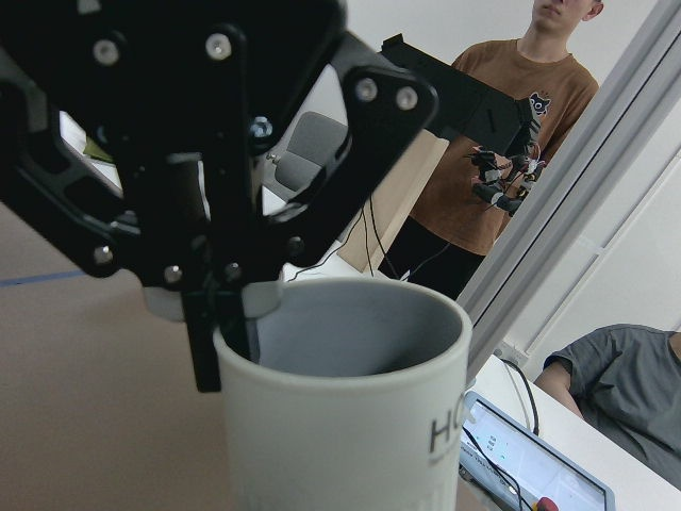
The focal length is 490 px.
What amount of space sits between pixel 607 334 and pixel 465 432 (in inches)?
31.94

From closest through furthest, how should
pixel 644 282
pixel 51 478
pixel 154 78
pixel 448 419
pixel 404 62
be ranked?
1. pixel 154 78
2. pixel 448 419
3. pixel 51 478
4. pixel 404 62
5. pixel 644 282

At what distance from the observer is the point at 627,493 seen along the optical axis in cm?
95.9

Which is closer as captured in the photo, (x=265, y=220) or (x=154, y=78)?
(x=154, y=78)

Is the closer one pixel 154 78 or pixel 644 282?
pixel 154 78

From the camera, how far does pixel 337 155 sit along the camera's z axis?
15.2cm

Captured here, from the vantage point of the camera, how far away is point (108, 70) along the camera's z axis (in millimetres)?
123

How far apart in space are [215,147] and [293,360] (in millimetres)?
98

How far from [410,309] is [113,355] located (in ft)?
1.373

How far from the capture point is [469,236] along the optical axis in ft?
5.154

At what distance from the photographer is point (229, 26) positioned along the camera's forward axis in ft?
0.403

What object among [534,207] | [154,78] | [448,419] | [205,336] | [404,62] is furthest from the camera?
[404,62]

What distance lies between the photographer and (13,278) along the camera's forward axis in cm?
53.4

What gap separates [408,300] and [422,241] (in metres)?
1.461

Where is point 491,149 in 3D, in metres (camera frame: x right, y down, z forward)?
(0.336, -0.235, 1.108)

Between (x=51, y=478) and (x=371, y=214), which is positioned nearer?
(x=51, y=478)

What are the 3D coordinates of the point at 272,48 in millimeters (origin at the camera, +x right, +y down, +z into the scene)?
(-18, -53, 127)

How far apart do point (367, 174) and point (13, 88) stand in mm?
98

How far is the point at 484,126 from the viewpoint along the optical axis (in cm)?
110.9

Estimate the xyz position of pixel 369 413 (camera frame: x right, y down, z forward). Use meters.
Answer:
(0.007, 0.042, 0.129)

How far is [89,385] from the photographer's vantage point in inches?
18.08

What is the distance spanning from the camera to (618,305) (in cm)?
218.3

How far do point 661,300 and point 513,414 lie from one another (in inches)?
58.71
